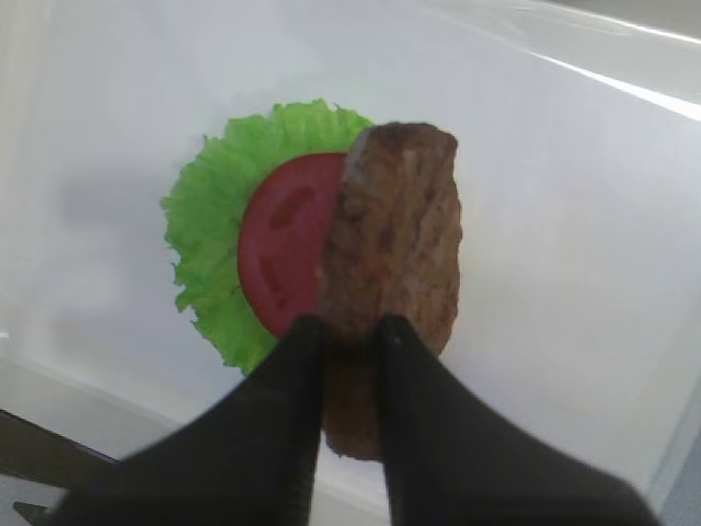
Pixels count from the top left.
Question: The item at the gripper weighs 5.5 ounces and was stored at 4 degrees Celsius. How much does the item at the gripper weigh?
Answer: It weighs 5.5 ounces.

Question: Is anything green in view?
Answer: Yes, something green is in view.

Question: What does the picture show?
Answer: A dark gripper is at a brown patty above a red tomato slice and a green lettuce leaf on a white surface.

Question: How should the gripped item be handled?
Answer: Hold it gently but firmly so it isn't crushed or dropped.

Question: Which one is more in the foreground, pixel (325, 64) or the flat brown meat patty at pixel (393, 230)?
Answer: flat brown meat patty at pixel (393, 230)

